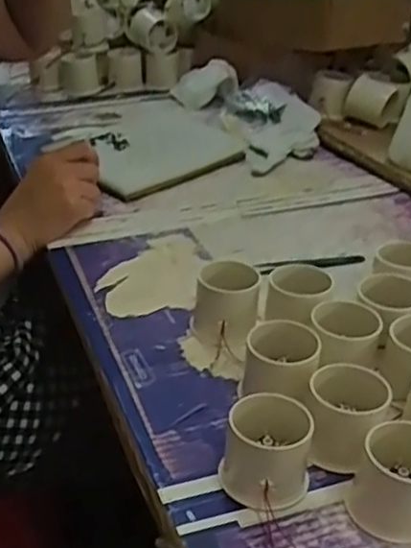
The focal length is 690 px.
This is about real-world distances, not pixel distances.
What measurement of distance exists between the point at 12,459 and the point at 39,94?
597 mm

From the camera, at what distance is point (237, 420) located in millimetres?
437

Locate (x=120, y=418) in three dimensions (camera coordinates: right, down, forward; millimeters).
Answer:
(-61, 104, 485)

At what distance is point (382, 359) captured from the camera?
0.529 metres

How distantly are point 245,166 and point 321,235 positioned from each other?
0.183m

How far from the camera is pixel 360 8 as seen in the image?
935 mm

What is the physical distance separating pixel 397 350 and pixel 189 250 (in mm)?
246

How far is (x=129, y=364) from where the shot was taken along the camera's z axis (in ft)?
1.757

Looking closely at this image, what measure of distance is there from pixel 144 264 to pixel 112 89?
18.99 inches

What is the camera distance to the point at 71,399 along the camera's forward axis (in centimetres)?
74.2

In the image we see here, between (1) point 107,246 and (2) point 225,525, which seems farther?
(1) point 107,246

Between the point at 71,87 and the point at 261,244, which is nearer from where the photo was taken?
the point at 261,244

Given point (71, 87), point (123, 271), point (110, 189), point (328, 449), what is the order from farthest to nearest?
point (71, 87), point (110, 189), point (123, 271), point (328, 449)

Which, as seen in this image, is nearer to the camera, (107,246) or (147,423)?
(147,423)

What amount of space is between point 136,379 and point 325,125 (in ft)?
1.772

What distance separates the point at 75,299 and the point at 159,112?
454 mm

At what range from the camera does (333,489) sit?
0.434m

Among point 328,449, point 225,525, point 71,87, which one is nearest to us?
point 225,525

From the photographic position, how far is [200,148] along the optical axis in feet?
2.941

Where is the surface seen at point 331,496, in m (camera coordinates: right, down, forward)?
(0.080, 0.140, 0.430)

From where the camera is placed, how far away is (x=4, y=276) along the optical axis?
66.8 cm

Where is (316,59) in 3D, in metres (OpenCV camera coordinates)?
(0.144, -0.278, 0.971)

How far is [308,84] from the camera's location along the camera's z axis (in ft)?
3.275
